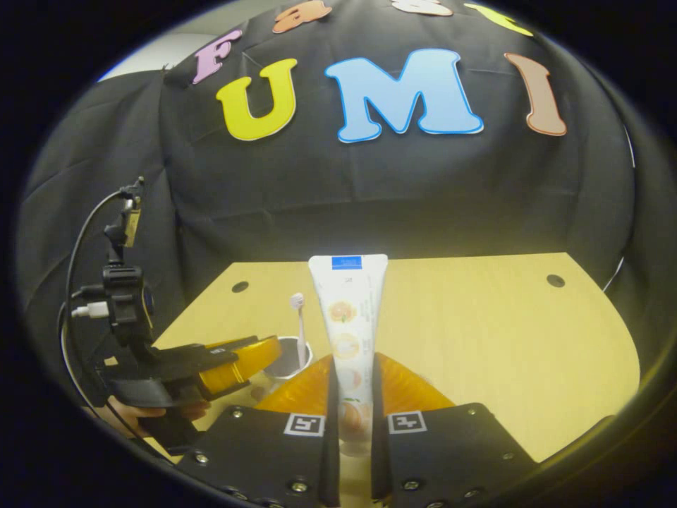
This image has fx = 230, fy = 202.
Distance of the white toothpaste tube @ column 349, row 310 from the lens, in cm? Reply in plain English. Seen from the camera, the white toothpaste tube @ column 349, row 310 lies at a depth of 11.4 centimetres.
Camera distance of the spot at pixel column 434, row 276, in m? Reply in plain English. From the lens, the spot at pixel column 434, row 276 is about 0.506 metres away.
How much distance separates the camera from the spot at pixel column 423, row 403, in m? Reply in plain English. The spot at pixel column 423, row 403 is at a depth of 0.074 metres.
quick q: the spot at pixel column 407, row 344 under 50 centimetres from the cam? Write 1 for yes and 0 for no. 1
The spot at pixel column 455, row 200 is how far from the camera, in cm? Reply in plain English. Measured from the camera, the spot at pixel column 455, row 200 is 50.1 centimetres away.
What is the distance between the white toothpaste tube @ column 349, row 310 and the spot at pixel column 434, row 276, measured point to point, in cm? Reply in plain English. As the crow flies, the white toothpaste tube @ column 349, row 310 to the spot at pixel column 434, row 276 is 45.3 centimetres.
